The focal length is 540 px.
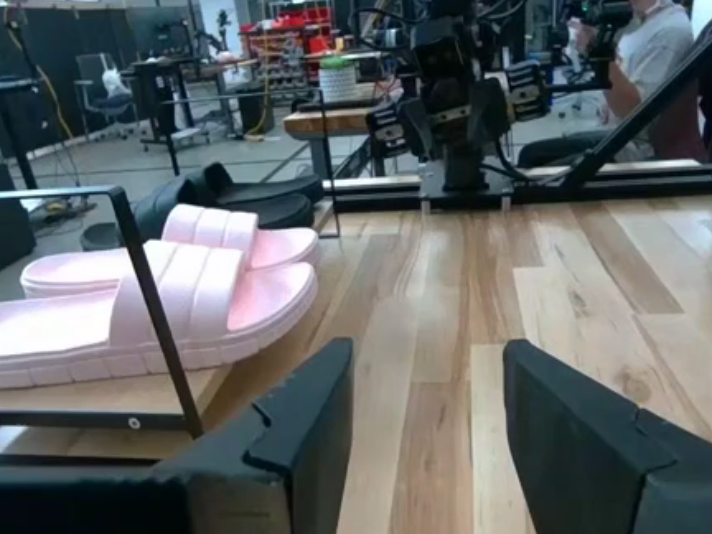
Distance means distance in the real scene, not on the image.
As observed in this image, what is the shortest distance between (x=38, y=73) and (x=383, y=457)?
15.972 feet

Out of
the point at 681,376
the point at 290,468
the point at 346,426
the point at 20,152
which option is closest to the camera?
the point at 290,468

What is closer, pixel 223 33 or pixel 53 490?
pixel 53 490

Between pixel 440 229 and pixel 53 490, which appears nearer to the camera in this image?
pixel 53 490

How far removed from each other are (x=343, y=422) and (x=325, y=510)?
0.052ft

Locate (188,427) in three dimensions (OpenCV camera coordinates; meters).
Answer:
(-0.099, 0.096, 0.322)

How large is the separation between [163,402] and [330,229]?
0.43 meters

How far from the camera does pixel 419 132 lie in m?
0.57

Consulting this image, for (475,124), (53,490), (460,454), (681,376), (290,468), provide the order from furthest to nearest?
(475,124) > (681,376) > (460,454) > (290,468) > (53,490)

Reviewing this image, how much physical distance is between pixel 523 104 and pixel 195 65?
498.3cm

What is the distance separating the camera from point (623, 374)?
1.210 ft

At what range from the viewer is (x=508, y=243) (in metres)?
0.61

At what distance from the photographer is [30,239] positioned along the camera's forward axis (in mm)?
3511

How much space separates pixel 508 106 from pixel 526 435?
50.4 centimetres

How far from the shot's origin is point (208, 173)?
0.64m

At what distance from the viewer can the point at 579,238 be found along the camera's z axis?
602 mm

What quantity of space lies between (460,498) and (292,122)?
1.68 metres

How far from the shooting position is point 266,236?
0.51 metres

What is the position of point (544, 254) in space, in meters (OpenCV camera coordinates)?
(0.206, -0.014, 0.571)

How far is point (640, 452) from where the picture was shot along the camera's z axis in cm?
5.9

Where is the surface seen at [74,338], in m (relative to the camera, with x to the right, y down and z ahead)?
(-0.181, 0.046, 0.354)

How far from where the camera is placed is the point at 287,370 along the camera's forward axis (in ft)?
1.42

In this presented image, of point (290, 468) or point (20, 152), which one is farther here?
point (20, 152)
